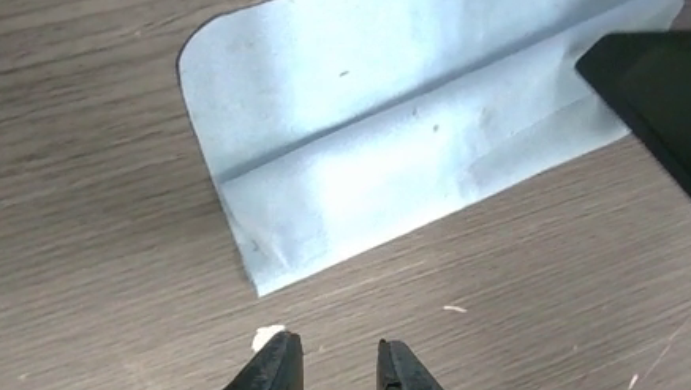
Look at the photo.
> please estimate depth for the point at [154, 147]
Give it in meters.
Looks like 0.153 meters.
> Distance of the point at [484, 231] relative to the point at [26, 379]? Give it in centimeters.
13.5 centimeters
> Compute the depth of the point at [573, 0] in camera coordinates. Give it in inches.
It's about 7.3 inches away.
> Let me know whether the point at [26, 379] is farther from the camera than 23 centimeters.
No.
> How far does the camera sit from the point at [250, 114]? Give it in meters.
About 0.160 meters.
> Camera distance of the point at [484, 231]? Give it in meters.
About 0.210 meters.
